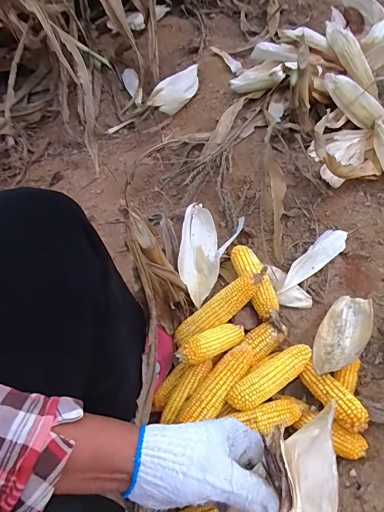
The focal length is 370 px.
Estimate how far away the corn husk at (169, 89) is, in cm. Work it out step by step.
Edges: (152, 106), (198, 64)
Real span ≈ 17.8 cm
Apparent span = √((198 − 152)² + (106 − 64)²) = 62 px
Distance = focal length × real span ÷ apparent span = 370 × 17.8 ÷ 62 = 106.2 cm
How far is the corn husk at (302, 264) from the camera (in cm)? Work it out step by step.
Edges: (270, 282), (347, 234)
Real span ≈ 19.1 cm
Apparent span = √((347 − 270)² + (282 − 234)²) = 91 px
Distance = focal length × real span ÷ apparent span = 370 × 19.1 ÷ 91 = 77.7 cm
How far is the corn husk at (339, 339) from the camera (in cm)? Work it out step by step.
Edges: (348, 295), (322, 374)
Real span ≈ 15.4 cm
Apparent span = √((348 − 322)² + (374 − 295)²) = 83 px
Distance = focal length × real span ÷ apparent span = 370 × 15.4 ÷ 83 = 68.7 cm
